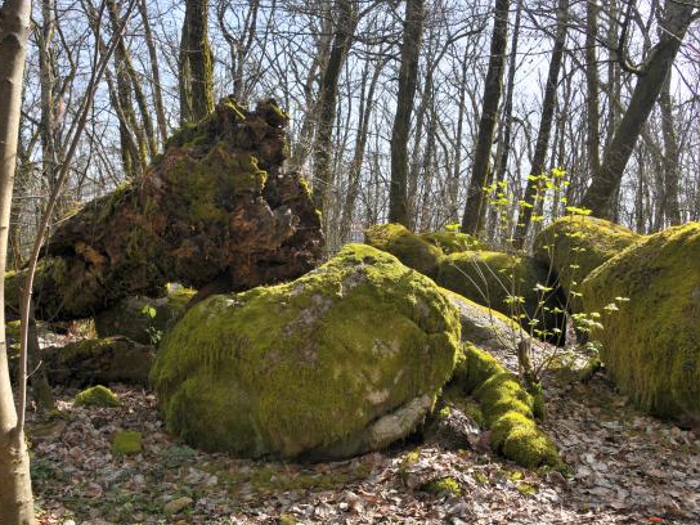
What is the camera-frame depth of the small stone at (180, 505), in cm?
421.1
